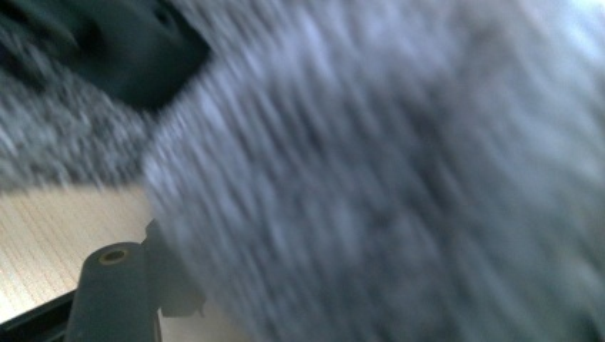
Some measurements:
The camera sees the spot at <24, 288> at a depth of 9.7 centimetres.
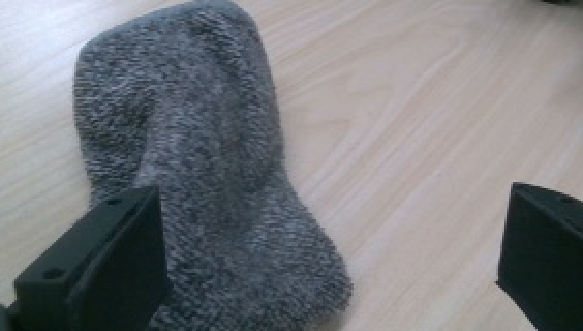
The camera sees the spot at <141, 46> at a depth of 16.7 centimetres.
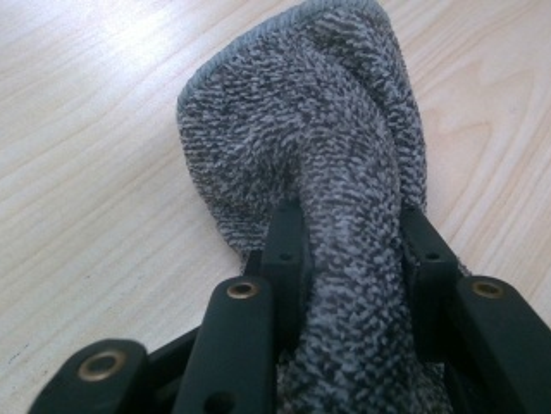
The camera sees the spot at <57, 54> at a depth of 18.1 centimetres.
